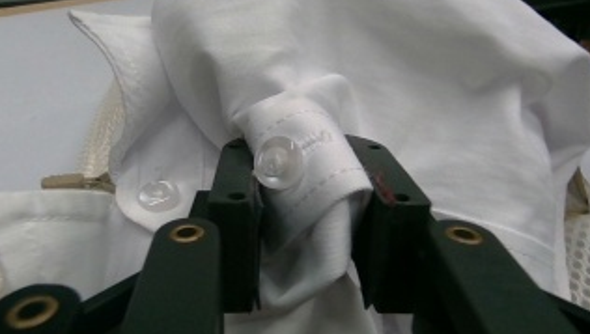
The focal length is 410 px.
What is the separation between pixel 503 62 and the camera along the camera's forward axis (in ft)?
0.362

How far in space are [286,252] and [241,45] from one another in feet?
0.178

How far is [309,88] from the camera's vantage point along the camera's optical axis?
0.097m

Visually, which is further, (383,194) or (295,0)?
(295,0)

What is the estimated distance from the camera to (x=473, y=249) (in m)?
0.067

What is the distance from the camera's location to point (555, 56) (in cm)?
11.0

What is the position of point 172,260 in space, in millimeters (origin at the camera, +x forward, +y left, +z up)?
(60, 18, -14)

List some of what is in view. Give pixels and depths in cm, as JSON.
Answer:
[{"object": "cuff", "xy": [305, 152], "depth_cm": 8.2}]

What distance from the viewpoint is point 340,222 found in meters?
0.079

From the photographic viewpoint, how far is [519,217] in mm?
106

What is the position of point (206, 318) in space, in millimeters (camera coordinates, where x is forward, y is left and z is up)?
(50, 11, -19)

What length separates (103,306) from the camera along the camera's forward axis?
0.196ft

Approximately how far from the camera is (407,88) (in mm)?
119

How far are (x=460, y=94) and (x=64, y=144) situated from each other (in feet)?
0.724

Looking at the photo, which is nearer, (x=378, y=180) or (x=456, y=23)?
(x=378, y=180)

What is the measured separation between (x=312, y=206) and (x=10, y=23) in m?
0.392

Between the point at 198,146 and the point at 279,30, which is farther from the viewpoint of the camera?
the point at 198,146

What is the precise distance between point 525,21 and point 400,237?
0.266 feet
